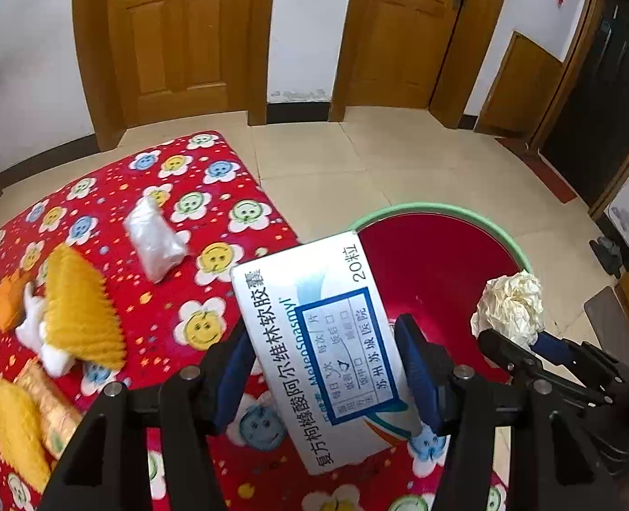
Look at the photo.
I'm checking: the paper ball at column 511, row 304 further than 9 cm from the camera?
yes
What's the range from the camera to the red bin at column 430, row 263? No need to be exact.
approx. 37 cm
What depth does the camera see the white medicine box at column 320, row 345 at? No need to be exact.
approx. 10 cm
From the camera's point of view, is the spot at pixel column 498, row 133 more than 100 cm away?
yes
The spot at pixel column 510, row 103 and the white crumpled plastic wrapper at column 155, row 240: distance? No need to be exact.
approx. 236 cm
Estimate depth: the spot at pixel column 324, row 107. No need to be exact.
approx. 141 cm
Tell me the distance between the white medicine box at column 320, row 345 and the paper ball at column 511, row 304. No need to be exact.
approx. 15 cm
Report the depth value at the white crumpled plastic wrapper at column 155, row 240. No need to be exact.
approx. 18 cm
